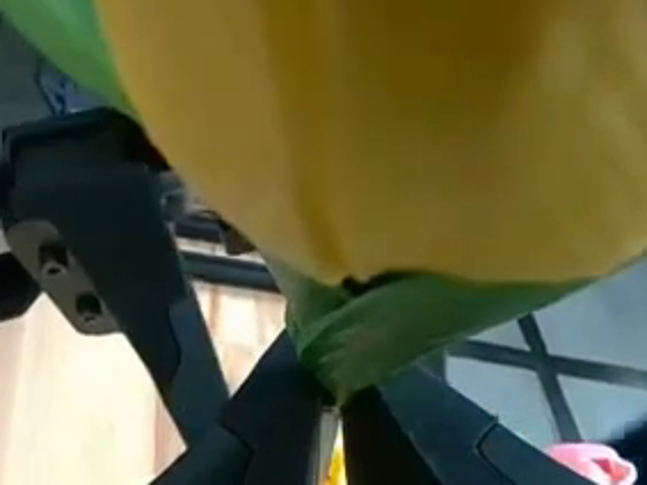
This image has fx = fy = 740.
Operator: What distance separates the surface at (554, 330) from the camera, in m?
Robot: about 2.339 m
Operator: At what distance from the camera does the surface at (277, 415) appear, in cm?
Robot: about 7.7 cm
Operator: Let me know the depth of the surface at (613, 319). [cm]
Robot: about 252.6 cm
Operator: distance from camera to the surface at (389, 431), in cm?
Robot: about 8.0 cm
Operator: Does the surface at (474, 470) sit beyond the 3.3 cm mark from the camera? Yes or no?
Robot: yes
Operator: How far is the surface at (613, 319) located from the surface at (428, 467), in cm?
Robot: about 264.2 cm
